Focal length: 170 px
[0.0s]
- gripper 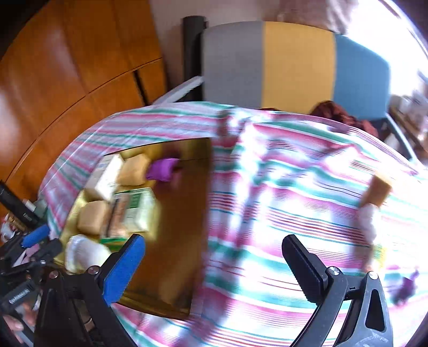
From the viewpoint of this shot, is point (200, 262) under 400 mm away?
yep
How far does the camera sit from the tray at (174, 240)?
222 mm
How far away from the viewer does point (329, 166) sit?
254 mm
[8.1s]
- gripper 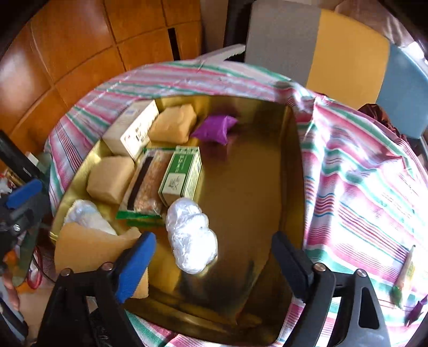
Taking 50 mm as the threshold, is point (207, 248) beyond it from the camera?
yep
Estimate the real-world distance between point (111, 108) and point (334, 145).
520 mm
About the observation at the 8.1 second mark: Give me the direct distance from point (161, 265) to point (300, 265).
136 mm
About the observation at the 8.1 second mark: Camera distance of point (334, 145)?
217 mm
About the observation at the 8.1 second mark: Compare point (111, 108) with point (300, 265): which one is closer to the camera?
point (300, 265)
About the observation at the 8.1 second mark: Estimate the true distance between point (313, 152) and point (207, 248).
179 mm
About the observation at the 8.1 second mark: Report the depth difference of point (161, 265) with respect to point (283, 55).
-408 mm
